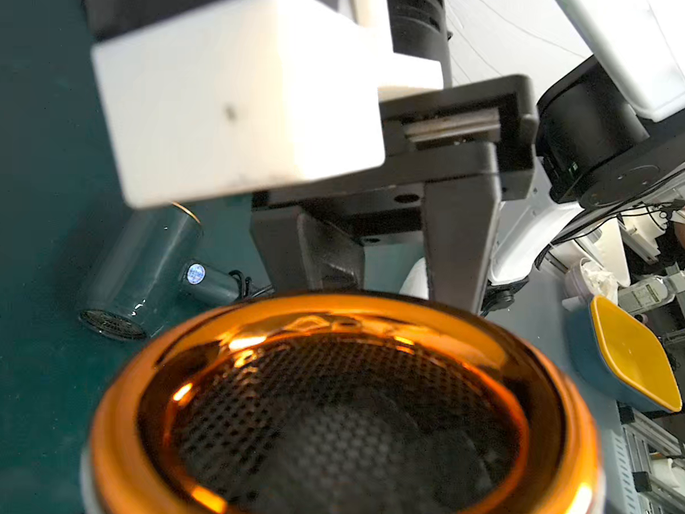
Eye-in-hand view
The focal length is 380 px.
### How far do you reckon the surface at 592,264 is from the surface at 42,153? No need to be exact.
roughly 999 millimeters

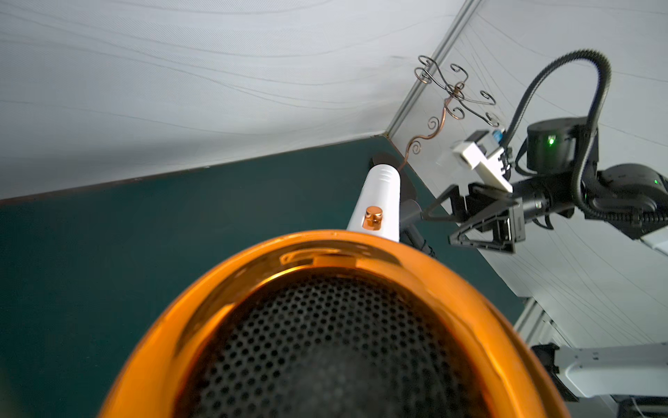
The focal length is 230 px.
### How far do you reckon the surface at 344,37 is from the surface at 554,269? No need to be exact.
roughly 831 millimeters

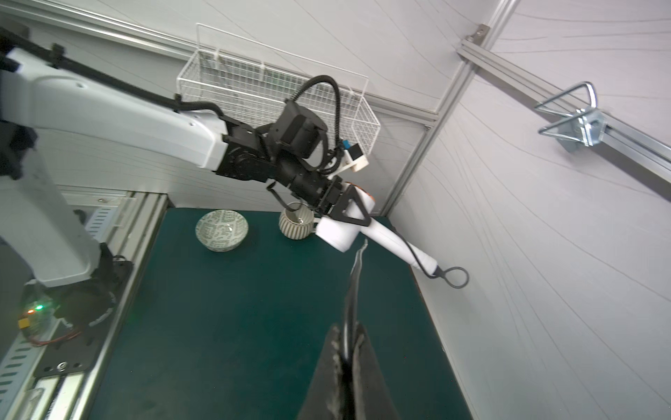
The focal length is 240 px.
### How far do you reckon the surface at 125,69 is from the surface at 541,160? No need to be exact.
roughly 860 millimeters

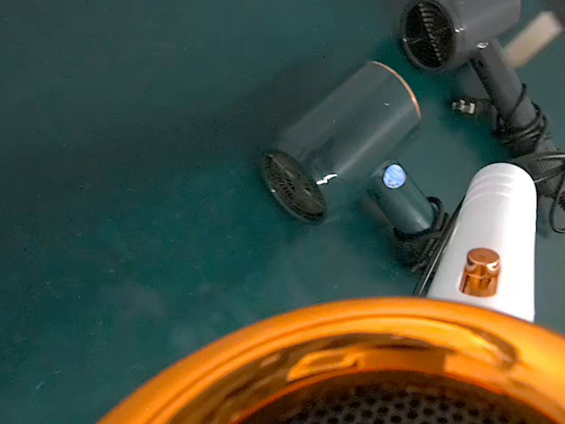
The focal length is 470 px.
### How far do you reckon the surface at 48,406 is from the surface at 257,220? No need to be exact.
roughly 160 millimeters

